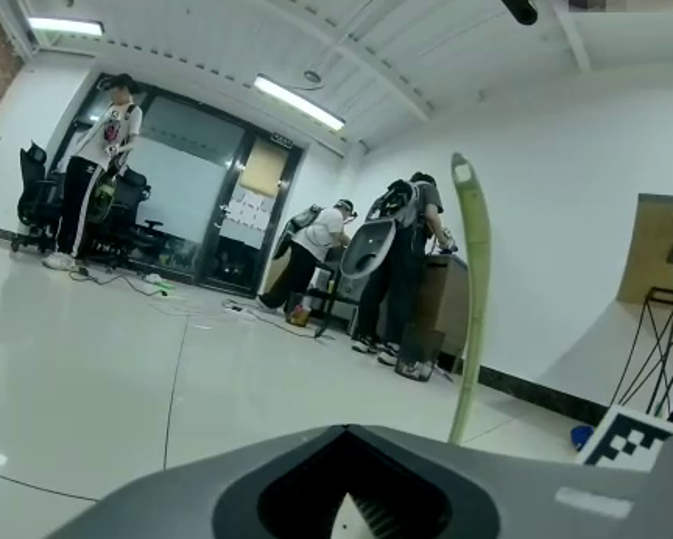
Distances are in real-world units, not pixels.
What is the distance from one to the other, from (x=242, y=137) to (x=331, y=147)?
135.7 cm

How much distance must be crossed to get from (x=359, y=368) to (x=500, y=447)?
26.04 inches

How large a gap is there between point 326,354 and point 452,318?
2.791 ft

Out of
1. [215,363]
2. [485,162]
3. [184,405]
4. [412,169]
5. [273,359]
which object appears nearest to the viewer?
[184,405]

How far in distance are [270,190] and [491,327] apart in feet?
11.07

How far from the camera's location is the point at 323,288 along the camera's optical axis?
10.222ft

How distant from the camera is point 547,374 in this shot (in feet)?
3.25

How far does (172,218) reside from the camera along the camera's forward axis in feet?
9.45

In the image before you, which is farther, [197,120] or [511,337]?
[197,120]

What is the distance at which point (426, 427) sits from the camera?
497 millimetres

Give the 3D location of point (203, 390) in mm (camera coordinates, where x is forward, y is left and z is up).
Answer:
(416, 287, -247)

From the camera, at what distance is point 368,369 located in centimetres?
100.4

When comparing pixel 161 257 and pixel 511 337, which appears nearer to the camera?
pixel 511 337

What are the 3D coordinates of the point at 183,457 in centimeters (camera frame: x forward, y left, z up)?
(21.4, 20.6, -23.6)

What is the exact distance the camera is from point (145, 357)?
0.47m

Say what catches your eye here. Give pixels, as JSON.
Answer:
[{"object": "thin green handle", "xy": [477, 285]}]

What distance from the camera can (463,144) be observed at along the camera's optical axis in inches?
83.12

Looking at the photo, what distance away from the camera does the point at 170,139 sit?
2841 millimetres
